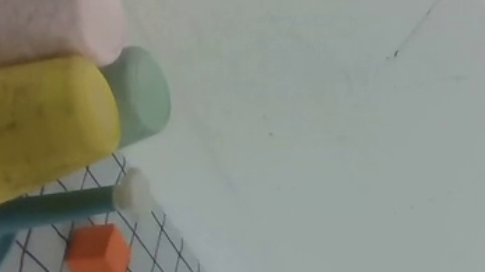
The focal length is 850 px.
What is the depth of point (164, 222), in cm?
93.7
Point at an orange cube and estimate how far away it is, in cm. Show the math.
Position in the image: (97, 255)
Endpoints: (66, 255), (129, 255)
Size in the image = 129 − 66 = 63 px
Real size ≈ 5.4 cm
Depth = focal length × real size / size in the image = 850 × 5.4 / 63 = 72.9 cm
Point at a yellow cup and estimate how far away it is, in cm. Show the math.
Position in the image: (6, 130)
Endpoints: (6, 67), (36, 188)
Size in the image = √((36 − 6)² + (188 − 67)²) = 125 px
Real size ≈ 7.4 cm
Depth = focal length × real size / size in the image = 850 × 7.4 / 125 = 50.3 cm
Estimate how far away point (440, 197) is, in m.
0.88
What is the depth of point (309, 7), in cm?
72.9
